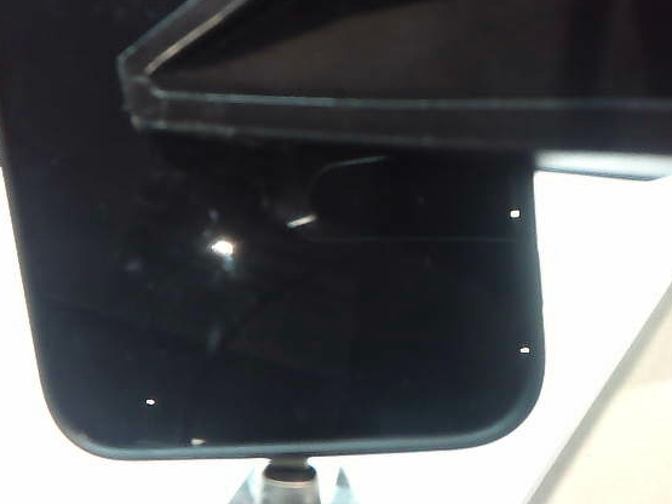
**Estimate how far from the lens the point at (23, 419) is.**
approximately 37.9 cm

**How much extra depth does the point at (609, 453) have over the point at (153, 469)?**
approximately 86.6 cm

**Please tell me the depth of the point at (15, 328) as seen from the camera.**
approximately 43.5 cm

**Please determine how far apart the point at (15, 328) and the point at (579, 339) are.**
approximately 41.0 cm

